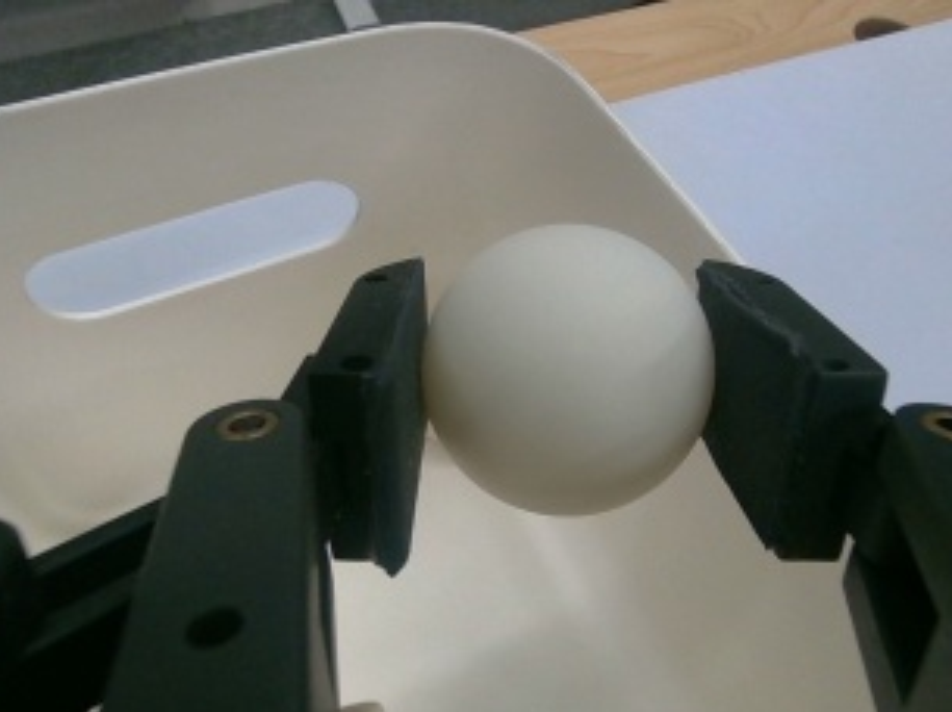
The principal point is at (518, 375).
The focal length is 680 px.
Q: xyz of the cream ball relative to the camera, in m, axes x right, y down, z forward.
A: (0.007, -0.001, 0.097)
